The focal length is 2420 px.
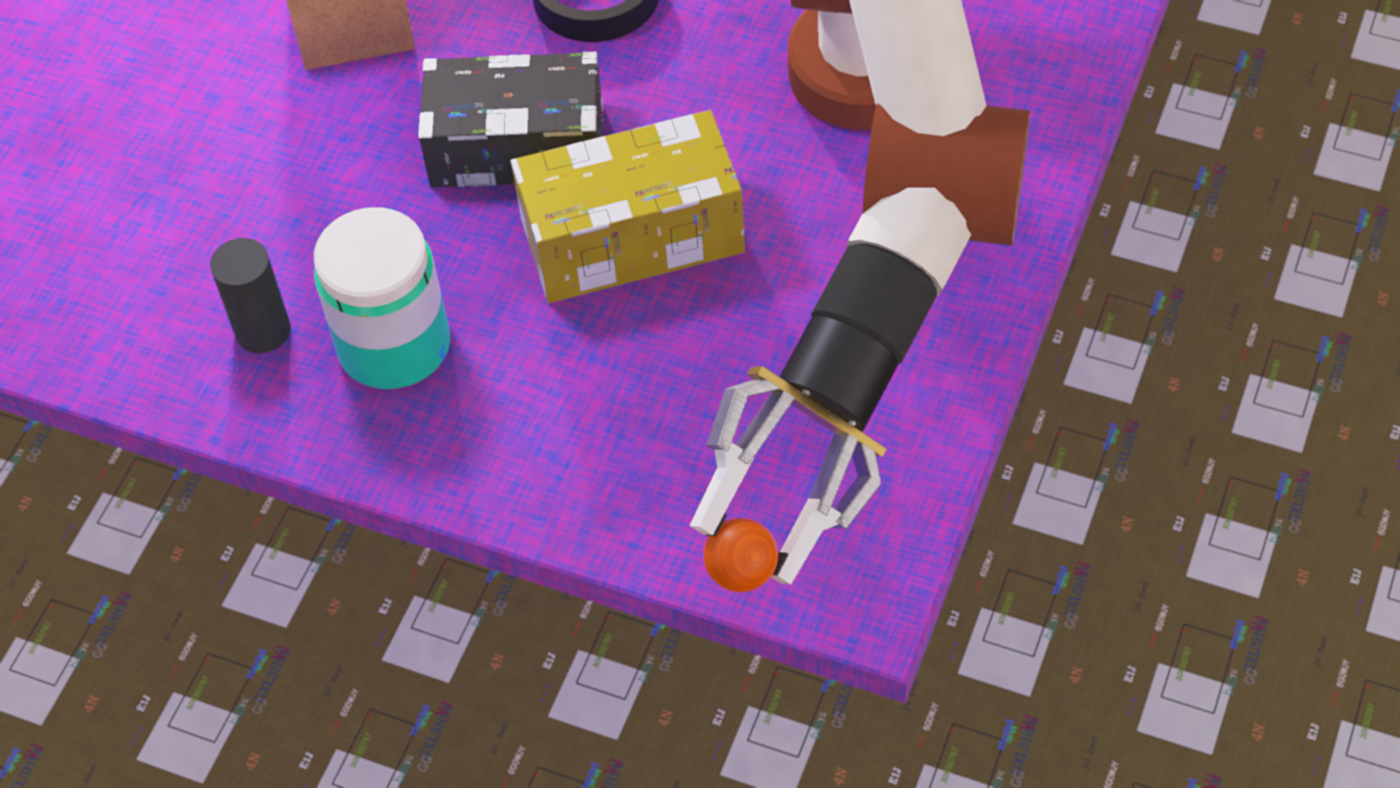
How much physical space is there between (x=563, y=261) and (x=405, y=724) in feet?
2.885

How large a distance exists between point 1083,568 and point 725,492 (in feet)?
3.633

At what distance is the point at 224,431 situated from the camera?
5.216 feet

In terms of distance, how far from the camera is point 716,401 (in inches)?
62.39

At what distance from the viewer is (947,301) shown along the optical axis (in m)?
1.620

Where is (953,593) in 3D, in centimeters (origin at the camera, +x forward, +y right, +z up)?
(240.5, 25.2, -19.8)

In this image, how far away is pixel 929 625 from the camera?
1.493 m

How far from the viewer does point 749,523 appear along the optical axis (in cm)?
137.7

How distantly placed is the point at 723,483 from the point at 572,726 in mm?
1015

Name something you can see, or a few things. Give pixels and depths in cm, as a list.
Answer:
- box [504, 113]: 165.5 cm
- ball [740, 555]: 136.5 cm

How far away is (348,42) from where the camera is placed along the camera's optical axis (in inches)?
68.69

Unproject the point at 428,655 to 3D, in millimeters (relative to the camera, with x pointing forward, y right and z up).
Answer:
(2394, -269, -259)

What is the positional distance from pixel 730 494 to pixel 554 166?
33.3 cm

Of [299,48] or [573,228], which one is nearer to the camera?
[573,228]

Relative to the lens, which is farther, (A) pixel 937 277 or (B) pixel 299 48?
(B) pixel 299 48

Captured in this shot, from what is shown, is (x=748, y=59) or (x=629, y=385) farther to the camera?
(x=748, y=59)

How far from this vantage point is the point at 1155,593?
2.395 meters

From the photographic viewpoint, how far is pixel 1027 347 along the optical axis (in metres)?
1.597
